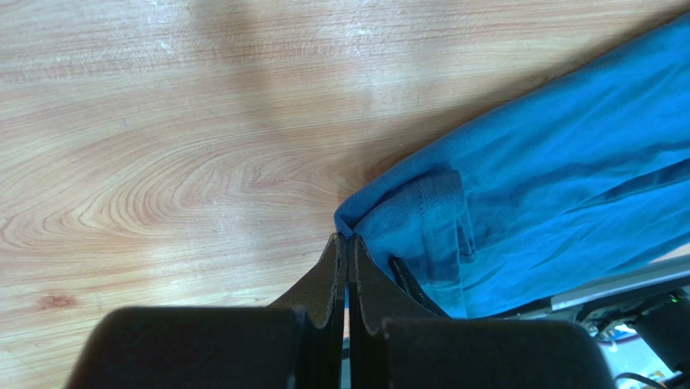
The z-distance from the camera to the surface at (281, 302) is eight centimetres.
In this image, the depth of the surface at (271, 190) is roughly sixteen centimetres.
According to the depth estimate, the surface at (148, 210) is fifteen centimetres from the camera.
